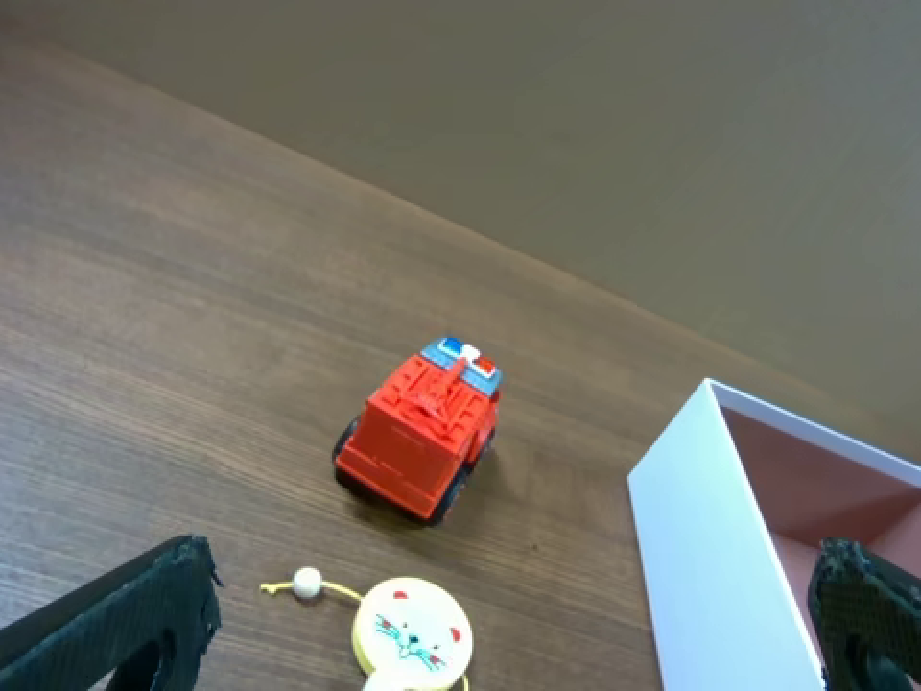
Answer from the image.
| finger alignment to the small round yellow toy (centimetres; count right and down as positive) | (-4.3, 14.4) |
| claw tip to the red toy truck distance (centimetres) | 18.1 |
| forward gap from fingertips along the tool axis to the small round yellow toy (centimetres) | 10.9 |
